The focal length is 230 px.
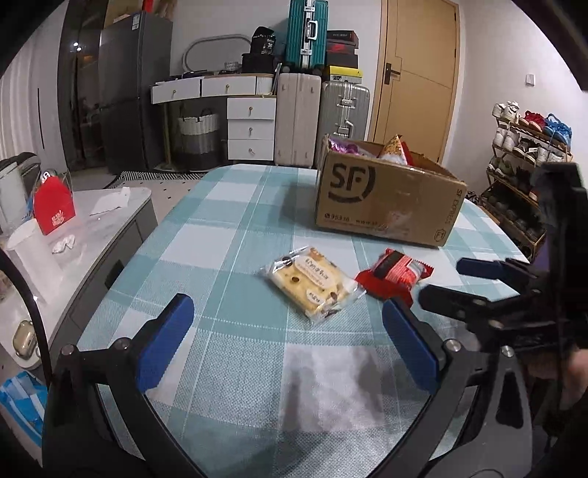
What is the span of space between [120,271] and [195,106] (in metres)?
1.847

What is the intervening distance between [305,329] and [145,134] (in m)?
2.257

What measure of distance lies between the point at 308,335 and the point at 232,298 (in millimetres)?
91

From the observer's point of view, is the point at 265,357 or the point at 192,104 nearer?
the point at 265,357

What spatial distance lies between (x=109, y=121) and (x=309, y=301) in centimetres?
273.0

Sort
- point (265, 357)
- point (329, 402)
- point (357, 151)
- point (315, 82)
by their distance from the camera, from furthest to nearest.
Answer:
point (315, 82), point (357, 151), point (265, 357), point (329, 402)

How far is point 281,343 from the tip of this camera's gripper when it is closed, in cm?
9.5

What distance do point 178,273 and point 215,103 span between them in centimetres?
198.9

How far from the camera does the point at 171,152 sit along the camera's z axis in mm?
1920

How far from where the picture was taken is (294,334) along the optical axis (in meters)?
0.204

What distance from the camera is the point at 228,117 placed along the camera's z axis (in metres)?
1.658

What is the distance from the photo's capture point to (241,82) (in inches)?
58.38

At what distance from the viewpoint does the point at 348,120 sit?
1.575 m

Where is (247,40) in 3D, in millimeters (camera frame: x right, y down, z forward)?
(-395, -1858, 1579)

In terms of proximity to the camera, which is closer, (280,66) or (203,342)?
(203,342)

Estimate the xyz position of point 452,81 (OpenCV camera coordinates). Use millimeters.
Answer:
(1990, -1812, 1705)

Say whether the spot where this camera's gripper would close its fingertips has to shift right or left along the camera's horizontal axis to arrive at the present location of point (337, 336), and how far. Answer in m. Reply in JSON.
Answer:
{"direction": "right", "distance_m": 0.050}

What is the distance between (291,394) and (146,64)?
7.856 ft

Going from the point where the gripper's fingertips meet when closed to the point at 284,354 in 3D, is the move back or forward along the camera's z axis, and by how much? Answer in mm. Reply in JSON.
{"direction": "forward", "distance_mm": 54}

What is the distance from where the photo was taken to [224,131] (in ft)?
6.210

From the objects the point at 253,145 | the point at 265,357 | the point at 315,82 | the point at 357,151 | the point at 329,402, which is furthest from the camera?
the point at 253,145

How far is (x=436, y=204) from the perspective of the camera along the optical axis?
27.6cm

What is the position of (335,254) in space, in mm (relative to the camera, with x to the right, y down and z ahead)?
(65, 32, 306)

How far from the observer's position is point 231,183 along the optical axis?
474 mm

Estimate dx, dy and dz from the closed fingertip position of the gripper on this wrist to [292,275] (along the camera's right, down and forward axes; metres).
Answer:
(0.005, 0.013, 0.111)

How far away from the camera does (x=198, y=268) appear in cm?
26.4
